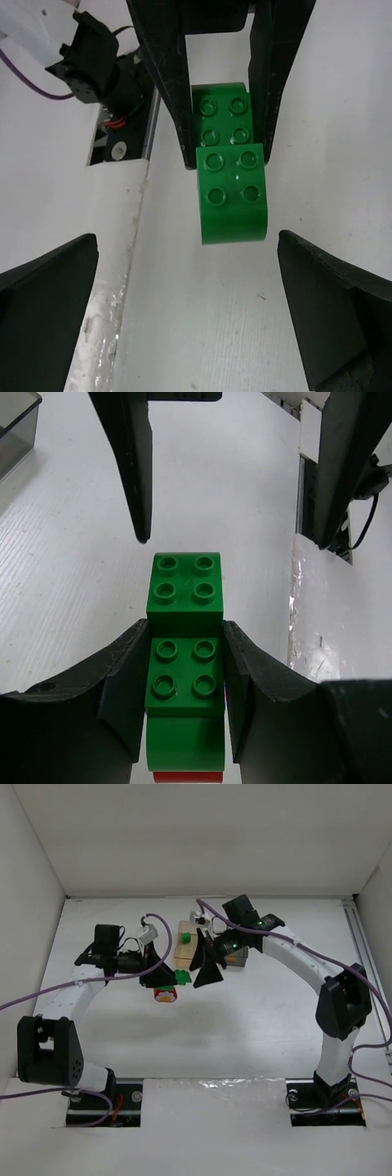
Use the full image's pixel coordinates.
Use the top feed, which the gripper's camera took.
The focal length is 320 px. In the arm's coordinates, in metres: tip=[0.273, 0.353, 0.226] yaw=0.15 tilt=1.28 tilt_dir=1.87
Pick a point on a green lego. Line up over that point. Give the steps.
Green lego: pixel (232, 187)
Going straight down, the gripper lands at: (199, 245)
Offset right in the image ~ 0.022 m
Offset up in the image ~ 0.023 m
Image right, in the arm's axes = (cos(yaw), sin(yaw)) = (cos(0.15), sin(0.15)) = (0.989, 0.149)
Image up, in the arm's axes = (-sin(yaw), cos(yaw)) = (-0.149, 0.989)
Move = offset right * image right + offset up * image up = 0.022 * (0.989, 0.149) + 0.023 * (-0.149, 0.989) = (0.018, 0.026) m
Goal = tip + move = (0.273, 0.353) + (0.018, 0.026) = (0.291, 0.379) m
Length of the move = sqrt(0.018**2 + 0.026**2) = 0.032 m
Already lined up (within 0.02 m)? 0.032 >= 0.02, so no
